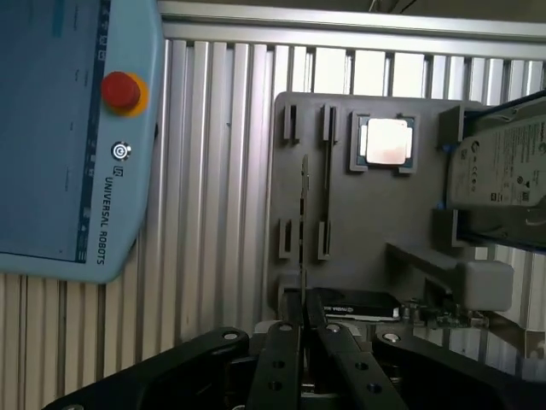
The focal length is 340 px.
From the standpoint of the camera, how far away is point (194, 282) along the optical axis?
0.342 meters

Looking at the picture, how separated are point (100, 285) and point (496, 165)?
380 mm

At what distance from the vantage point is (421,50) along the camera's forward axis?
0.334 meters

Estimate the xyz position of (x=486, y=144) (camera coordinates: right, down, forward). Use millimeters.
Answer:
(175, -52, 271)

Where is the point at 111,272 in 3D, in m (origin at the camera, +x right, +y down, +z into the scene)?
(-0.147, 0.058, 0.305)

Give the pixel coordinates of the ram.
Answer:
(304, 226)

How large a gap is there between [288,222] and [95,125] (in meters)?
0.197

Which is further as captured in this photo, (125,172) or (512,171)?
(125,172)

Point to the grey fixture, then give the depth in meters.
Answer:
(375,213), 0.333 meters

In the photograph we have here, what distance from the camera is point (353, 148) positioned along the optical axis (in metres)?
0.320

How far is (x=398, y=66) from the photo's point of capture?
0.335 metres

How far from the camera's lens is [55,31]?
0.967 feet

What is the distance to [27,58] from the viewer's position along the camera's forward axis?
0.298 meters

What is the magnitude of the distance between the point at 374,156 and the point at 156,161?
214 mm

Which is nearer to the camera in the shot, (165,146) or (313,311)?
(313,311)

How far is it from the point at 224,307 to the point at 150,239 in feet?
0.337

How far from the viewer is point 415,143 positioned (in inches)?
12.56

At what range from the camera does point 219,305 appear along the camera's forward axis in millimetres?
344
